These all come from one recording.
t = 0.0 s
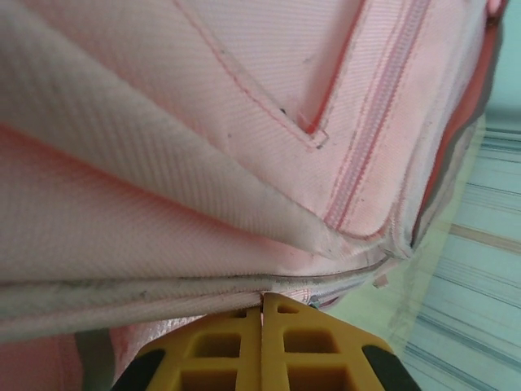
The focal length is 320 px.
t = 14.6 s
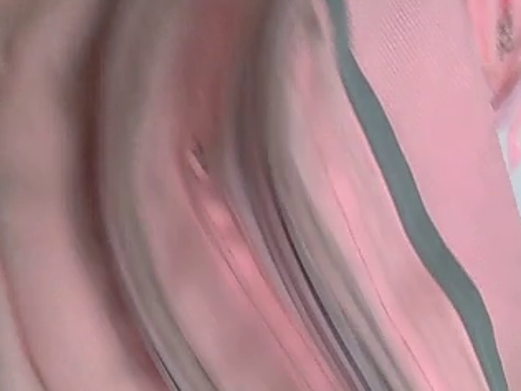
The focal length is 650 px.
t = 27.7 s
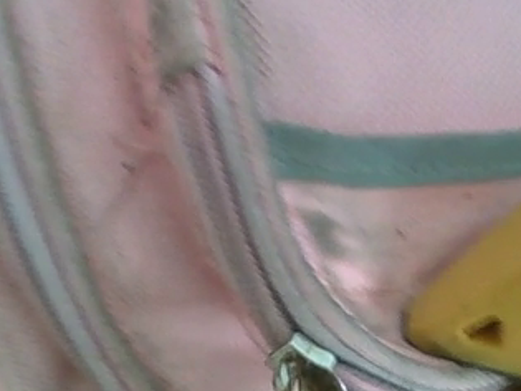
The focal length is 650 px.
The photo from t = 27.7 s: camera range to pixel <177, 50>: 0.096 meters
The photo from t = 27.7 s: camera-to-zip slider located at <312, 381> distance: 0.089 meters
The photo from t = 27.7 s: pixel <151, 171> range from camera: 0.104 meters
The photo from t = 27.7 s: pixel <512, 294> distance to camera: 0.095 meters
